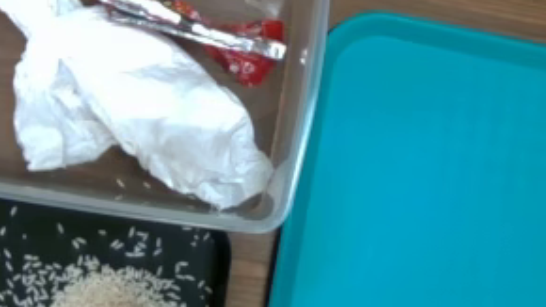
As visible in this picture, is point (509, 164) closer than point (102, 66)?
No

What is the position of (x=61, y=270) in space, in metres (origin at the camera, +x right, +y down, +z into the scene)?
(-0.145, 0.080, 0.422)

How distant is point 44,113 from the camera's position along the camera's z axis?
0.408 metres

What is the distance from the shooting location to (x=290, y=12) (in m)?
0.446

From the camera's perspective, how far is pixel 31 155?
40.1 cm

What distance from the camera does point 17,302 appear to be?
41.7 centimetres

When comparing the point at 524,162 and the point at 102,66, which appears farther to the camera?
the point at 524,162

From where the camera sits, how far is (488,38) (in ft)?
1.469

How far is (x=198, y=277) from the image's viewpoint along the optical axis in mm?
428

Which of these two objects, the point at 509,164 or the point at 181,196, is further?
the point at 509,164

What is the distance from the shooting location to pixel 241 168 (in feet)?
1.312

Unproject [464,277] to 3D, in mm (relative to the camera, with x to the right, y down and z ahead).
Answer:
(140, 91, 440)

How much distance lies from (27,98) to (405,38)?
0.879ft

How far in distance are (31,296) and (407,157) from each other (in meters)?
0.281

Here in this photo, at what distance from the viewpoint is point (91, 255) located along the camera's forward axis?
42.4cm

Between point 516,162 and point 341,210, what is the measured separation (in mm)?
138

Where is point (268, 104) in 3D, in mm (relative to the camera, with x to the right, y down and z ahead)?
(-3, -35, 446)

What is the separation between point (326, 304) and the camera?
0.432 m

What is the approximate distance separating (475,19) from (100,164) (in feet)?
0.974

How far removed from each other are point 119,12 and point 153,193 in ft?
0.404

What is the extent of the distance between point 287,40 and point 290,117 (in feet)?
0.303
